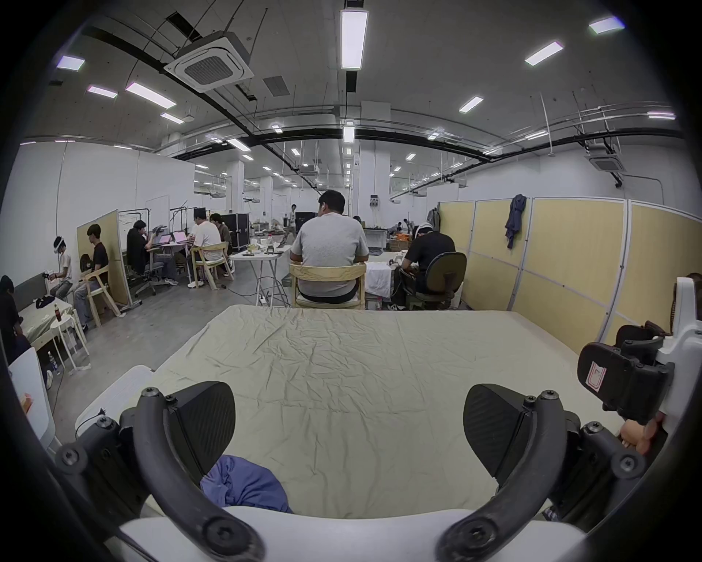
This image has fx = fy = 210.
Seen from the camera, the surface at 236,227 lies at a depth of 18.9ft.
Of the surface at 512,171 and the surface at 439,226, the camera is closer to the surface at 439,226.
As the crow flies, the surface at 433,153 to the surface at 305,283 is 24.6ft.
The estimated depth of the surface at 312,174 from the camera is 21.3ft.
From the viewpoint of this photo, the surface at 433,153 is 20.4ft away.
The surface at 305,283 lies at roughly 4.5ft from the camera.
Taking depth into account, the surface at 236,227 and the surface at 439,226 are 18.9ft apart.
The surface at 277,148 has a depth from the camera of 20.2ft.
